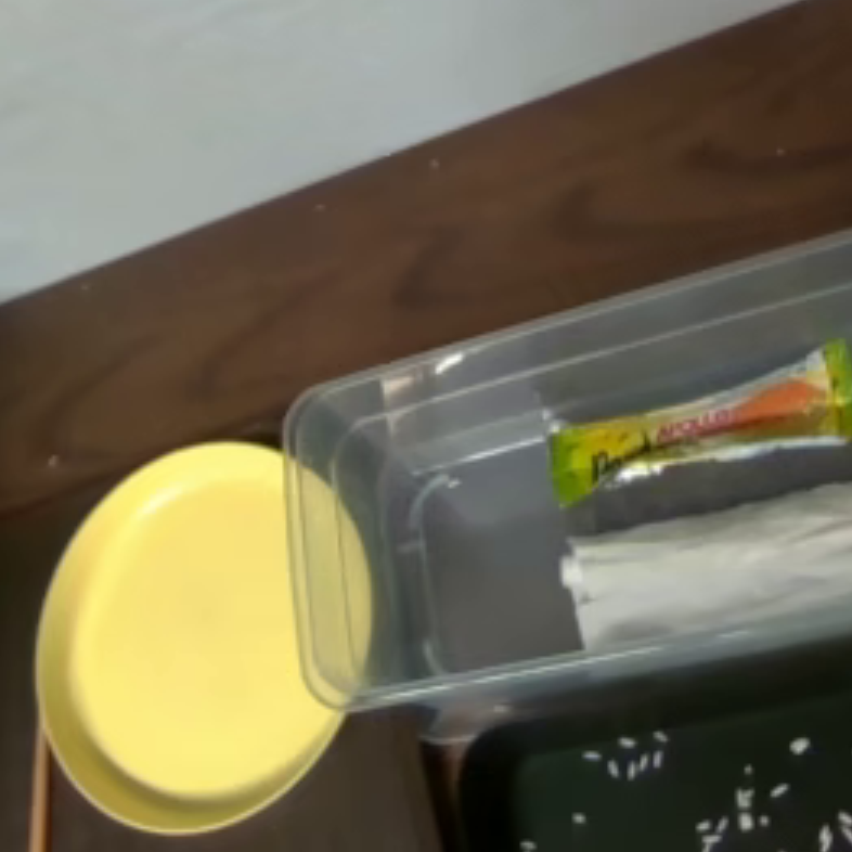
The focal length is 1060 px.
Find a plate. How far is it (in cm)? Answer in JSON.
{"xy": [190, 730], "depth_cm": 51.4}
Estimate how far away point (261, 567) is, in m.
0.54
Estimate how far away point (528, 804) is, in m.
0.44
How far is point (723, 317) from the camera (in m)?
0.45
